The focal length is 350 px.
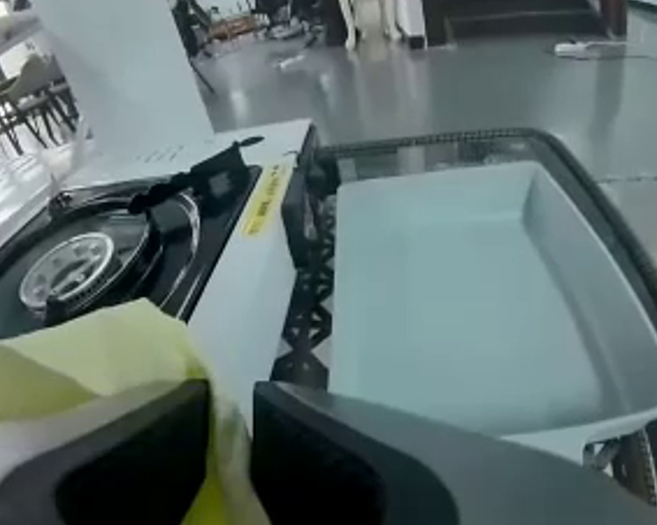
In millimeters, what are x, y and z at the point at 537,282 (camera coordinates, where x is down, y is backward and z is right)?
(16, -235, 142)

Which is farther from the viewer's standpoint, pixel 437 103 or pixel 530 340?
pixel 437 103

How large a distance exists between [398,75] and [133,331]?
2.256 meters

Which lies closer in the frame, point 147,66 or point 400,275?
point 400,275

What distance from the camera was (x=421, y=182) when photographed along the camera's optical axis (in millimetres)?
273

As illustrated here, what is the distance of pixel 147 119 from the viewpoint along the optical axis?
2.339 feet

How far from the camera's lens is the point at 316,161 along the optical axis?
0.887 ft

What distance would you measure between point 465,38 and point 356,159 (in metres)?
2.507

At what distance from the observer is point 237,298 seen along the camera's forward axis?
0.496ft

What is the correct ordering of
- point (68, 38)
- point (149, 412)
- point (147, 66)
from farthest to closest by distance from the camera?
point (147, 66), point (68, 38), point (149, 412)

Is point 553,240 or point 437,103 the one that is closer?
point 553,240

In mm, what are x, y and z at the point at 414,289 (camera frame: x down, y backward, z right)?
(18, -242, 58)

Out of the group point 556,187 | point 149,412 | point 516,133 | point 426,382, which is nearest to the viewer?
point 149,412

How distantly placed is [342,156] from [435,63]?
6.708ft

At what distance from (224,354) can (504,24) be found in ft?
9.556

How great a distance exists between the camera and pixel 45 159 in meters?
0.803

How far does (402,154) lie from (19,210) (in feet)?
2.592

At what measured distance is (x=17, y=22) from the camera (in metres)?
0.483

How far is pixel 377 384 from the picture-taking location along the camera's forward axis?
198 mm

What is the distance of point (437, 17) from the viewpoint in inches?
80.87

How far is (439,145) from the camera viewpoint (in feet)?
1.280

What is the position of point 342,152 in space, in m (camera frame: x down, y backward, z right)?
(-0.132, -0.414, 0.020)

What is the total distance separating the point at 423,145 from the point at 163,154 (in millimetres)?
285
